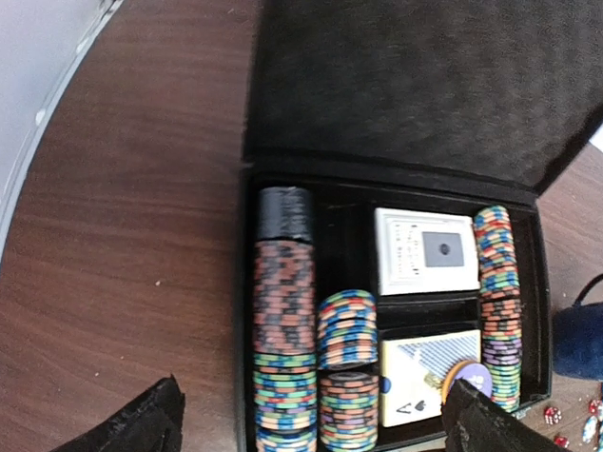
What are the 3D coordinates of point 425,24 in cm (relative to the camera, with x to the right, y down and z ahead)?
(6.8, -11.3, 14.6)

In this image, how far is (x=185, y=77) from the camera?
0.866 feet

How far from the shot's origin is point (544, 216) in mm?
316

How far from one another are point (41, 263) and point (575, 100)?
45.3 centimetres

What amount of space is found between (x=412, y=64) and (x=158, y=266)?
0.717ft

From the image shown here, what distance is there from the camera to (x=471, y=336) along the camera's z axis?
222mm

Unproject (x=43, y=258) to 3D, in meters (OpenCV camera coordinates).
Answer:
(-0.206, 0.024, 0.198)

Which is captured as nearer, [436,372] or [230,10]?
[436,372]

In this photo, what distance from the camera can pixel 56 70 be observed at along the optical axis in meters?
0.241

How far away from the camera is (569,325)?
247 mm

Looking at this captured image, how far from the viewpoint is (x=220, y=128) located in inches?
10.10

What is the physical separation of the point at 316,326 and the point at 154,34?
320 mm

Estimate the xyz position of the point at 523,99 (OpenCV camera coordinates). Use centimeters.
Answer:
(16.5, -9.6, 18.7)

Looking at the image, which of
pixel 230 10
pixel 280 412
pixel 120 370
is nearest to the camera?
pixel 280 412

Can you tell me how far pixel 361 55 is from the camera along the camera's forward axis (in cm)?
16.3

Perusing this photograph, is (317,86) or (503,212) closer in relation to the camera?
(317,86)

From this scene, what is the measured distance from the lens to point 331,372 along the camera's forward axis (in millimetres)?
191

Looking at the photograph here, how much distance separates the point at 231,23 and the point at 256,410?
0.356 meters

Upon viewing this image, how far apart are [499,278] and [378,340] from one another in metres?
0.118

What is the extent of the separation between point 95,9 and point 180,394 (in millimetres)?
439

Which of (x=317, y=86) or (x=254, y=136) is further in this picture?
(x=254, y=136)

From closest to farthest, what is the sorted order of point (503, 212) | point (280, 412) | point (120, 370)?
point (280, 412) < point (120, 370) < point (503, 212)

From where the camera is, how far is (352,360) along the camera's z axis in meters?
0.186
